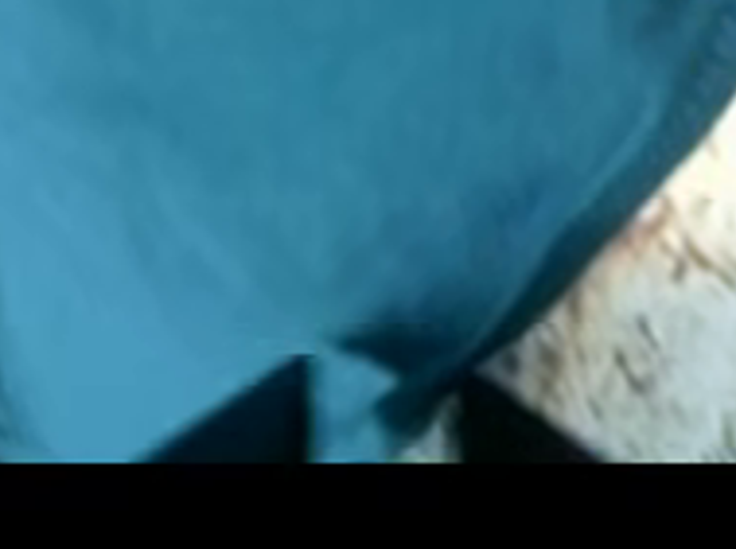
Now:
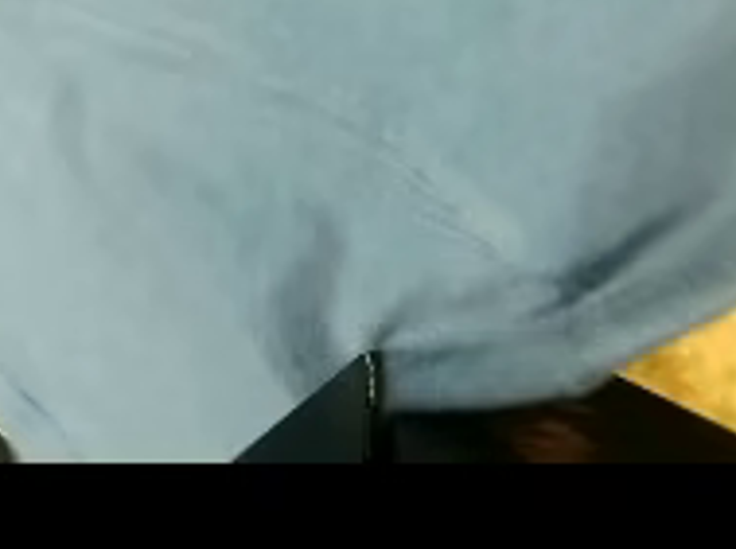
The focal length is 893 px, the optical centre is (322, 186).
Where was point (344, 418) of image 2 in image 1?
on the gripper
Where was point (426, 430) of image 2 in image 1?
on the gripper
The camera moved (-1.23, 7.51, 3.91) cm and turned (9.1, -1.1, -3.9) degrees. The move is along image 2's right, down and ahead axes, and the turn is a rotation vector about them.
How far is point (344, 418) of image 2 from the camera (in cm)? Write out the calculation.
Same point in image 1: it moves with the camera, so can't triangulate
Depth by eye ~ 15.4 cm
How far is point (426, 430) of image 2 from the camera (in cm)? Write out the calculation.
Same point in image 1: it moves with the camera, so can't triangulate
Depth by eye ~ 14.8 cm
